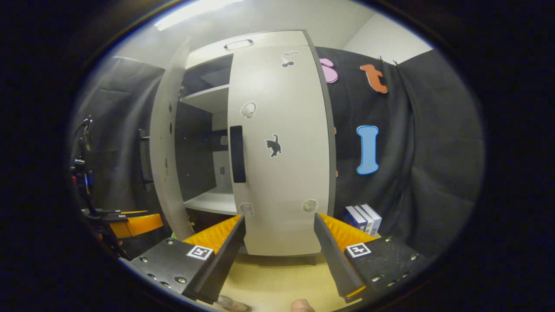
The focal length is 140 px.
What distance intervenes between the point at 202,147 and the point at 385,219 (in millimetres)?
1217

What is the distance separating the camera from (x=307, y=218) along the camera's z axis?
1.045 ft

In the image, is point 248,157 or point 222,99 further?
point 222,99

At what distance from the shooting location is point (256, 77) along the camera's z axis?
1.003ft

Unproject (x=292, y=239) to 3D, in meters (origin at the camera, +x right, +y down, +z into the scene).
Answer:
(0.041, 0.258, 0.328)

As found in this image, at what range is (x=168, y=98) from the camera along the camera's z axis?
31.6 centimetres

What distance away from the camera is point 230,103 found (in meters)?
0.32

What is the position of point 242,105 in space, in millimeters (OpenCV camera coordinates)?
(-89, -154, 317)

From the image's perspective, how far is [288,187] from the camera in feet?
1.04

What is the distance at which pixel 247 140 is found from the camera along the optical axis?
320 millimetres

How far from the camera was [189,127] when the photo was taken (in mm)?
475

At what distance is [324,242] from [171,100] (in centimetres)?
56.8

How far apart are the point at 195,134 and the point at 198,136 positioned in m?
0.02

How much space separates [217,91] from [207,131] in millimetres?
286

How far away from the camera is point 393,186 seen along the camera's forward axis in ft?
2.02

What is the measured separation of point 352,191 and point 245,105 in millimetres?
729

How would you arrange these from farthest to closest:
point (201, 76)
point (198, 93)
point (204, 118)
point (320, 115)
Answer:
point (204, 118), point (201, 76), point (198, 93), point (320, 115)

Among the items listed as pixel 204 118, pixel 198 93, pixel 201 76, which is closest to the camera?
pixel 198 93

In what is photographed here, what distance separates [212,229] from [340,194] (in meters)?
0.75

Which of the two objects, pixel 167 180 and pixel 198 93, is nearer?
pixel 167 180

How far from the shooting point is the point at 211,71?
437 millimetres

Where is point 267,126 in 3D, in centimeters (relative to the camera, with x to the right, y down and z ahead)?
(-2.3, -8.6, 31.2)

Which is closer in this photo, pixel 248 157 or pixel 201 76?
pixel 248 157
